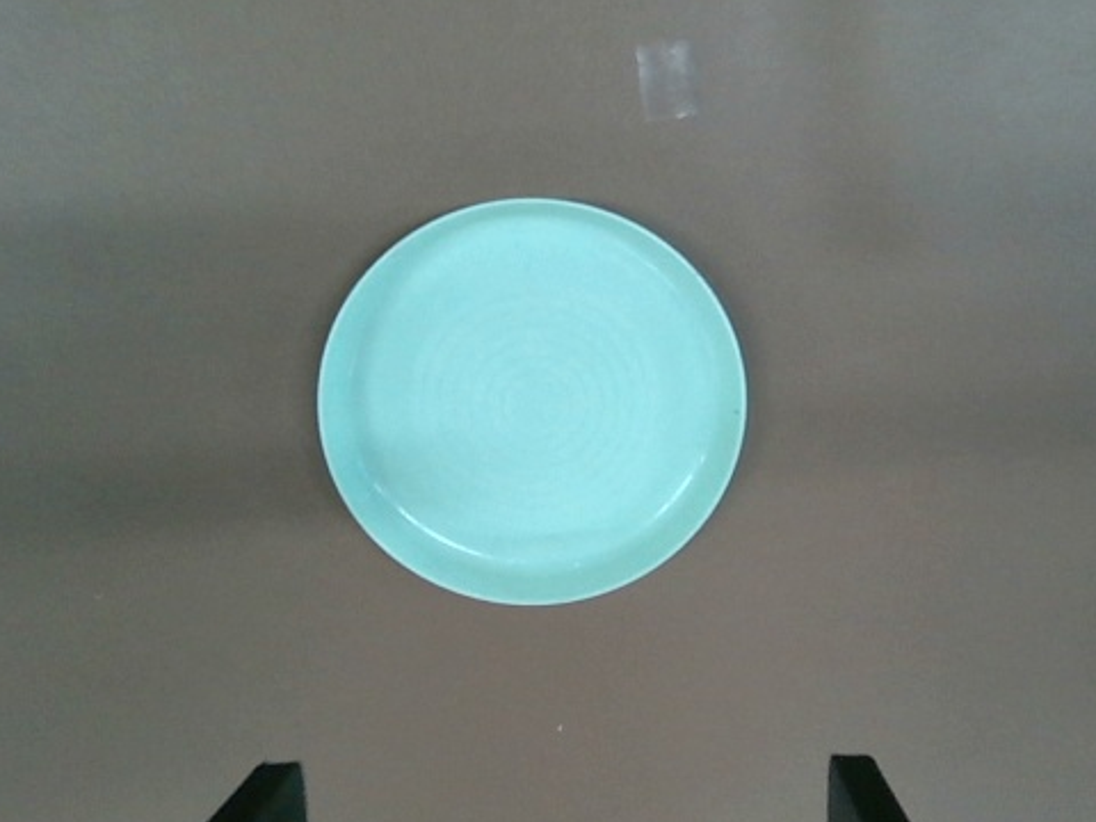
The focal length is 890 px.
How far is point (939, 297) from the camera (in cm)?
40.5
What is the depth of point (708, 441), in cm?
41.3
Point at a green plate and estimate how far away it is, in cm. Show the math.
Position in the image: (533, 396)
Endpoints: (318, 401), (745, 401)
Size in pixels = 745 - 318 = 427 px
Actual size ≈ 18.7 cm
Distance from the camera = focal length * actual size / size in pixels = 890 * 18.7 / 427 = 39.0 cm
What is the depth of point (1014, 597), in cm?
46.5
